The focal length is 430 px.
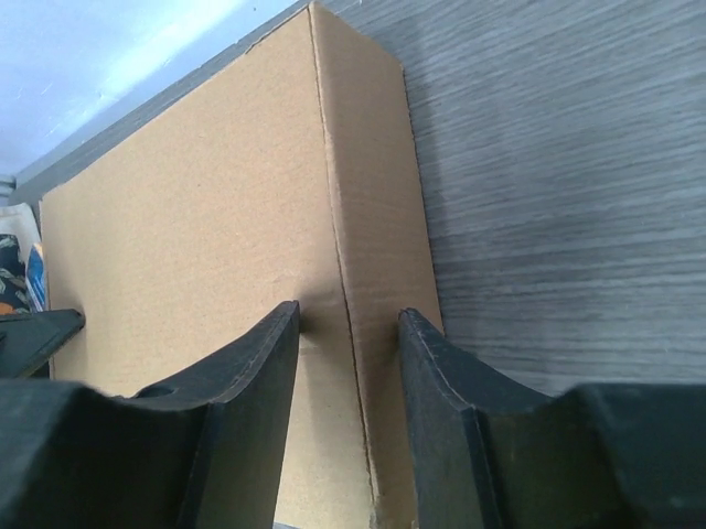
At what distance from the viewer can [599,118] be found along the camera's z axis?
0.486 ft

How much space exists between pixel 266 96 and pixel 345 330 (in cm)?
9.4

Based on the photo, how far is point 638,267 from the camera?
0.14m

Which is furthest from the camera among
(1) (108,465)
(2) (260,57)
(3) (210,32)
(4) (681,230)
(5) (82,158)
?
(5) (82,158)

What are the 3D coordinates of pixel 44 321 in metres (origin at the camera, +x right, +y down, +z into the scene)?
(-0.176, 0.033, 0.243)

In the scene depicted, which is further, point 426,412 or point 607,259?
point 607,259

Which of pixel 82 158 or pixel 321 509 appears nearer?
pixel 321 509

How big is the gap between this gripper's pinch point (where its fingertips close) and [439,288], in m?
0.05

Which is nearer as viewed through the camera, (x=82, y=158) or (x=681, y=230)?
(x=681, y=230)

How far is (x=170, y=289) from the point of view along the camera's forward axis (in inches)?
7.90

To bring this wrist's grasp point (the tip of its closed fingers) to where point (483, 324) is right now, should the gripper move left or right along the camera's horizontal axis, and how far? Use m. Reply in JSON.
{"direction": "right", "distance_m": 0.055}

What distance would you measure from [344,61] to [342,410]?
12.3 centimetres

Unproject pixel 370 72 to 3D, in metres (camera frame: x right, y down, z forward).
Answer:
(0.006, -0.077, 0.172)

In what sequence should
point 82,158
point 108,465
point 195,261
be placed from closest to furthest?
point 108,465 < point 195,261 < point 82,158

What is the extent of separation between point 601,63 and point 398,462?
151mm

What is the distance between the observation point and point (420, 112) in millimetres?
193

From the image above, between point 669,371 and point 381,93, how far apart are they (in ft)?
0.47

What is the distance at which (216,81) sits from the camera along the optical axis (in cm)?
18.5

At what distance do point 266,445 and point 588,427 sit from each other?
0.247 ft

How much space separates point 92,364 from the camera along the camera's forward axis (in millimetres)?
250

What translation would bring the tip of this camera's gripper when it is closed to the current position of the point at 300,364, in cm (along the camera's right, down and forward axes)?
(-1.6, 1.7, 0.0)

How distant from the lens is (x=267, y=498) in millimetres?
97

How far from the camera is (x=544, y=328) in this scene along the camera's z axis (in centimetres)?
15.9

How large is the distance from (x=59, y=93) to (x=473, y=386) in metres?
0.48

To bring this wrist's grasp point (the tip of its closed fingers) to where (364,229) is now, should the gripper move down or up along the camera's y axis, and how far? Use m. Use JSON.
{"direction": "up", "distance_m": 0.030}

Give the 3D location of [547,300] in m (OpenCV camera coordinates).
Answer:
(0.071, 0.013, 0.158)

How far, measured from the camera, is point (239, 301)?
0.17 meters
